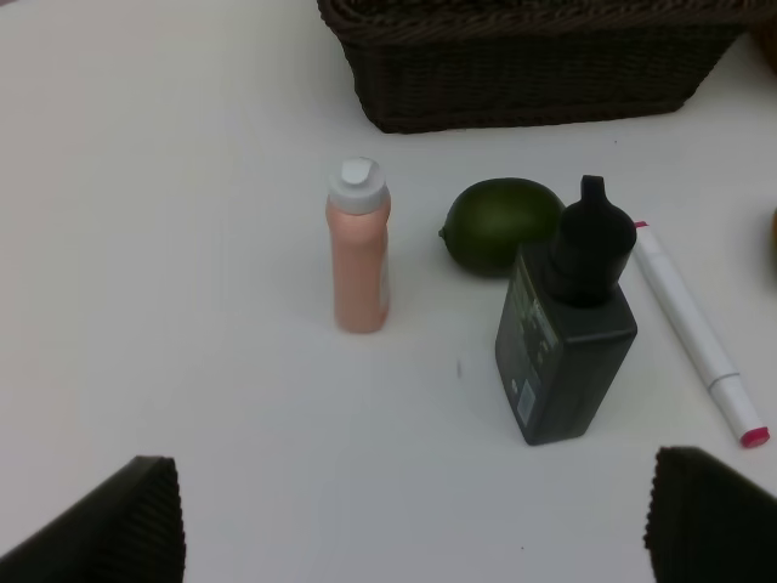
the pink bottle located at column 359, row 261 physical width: 1 inch
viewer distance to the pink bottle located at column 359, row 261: 15 inches
